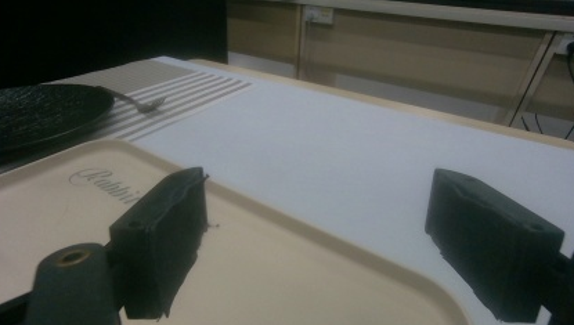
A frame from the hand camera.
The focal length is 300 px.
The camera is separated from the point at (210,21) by 112.8 centimetres.
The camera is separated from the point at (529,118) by 139.0 centimetres.
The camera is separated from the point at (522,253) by 6.6 centimetres.
